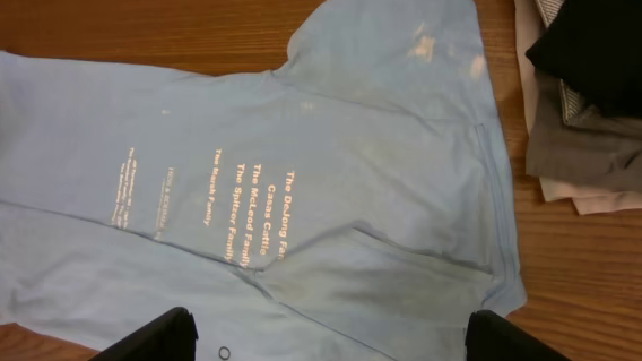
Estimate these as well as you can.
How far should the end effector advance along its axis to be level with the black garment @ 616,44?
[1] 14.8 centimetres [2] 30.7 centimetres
1
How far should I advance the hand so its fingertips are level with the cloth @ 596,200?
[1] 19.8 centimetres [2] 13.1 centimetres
1
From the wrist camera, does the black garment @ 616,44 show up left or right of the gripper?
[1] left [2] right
2
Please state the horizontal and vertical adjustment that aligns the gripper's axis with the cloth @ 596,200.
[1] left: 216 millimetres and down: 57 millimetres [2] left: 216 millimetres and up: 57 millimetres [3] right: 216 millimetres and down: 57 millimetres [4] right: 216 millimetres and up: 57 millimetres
3
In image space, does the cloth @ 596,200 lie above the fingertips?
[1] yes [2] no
1
